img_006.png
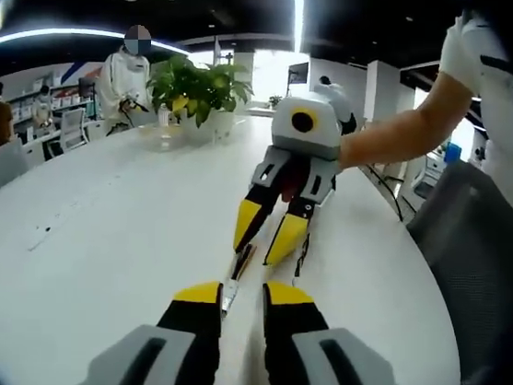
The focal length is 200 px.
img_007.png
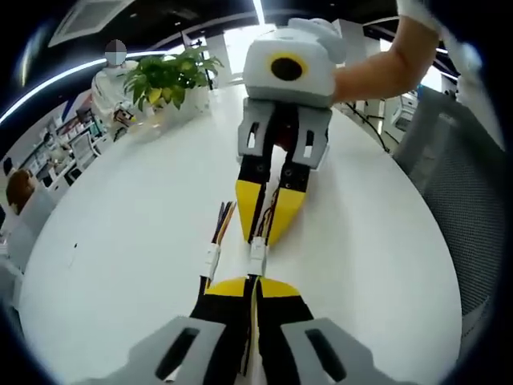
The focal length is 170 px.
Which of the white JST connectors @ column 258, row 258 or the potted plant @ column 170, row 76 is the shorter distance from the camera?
white JST connectors
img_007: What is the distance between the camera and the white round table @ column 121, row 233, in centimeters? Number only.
19.1
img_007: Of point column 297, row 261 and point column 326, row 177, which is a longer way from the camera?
point column 326, row 177
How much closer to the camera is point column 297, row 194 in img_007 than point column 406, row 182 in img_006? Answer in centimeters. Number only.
230.0
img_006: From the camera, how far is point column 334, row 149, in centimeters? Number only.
18.9
